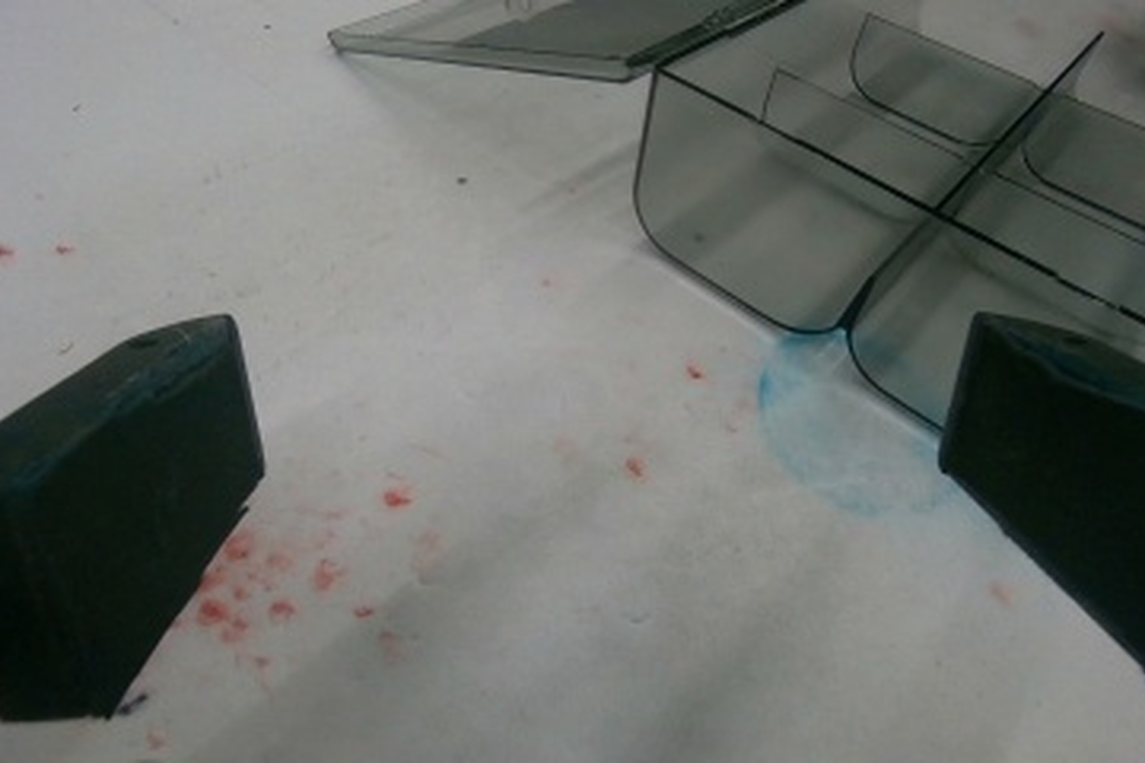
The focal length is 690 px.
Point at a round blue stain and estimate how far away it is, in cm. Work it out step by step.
Pixel: (850, 443)
Edges: (770, 355), (916, 511)
Size in pixels = √((916 − 770)² + (511 − 355)²) = 214 px
Physical size ≈ 4.5 cm
Distance = focal length × physical size ÷ size in pixels = 690 × 4.5 ÷ 214 = 14.5 cm
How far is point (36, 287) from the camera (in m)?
0.150
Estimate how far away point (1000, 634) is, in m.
0.123
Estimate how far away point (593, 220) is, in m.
0.183
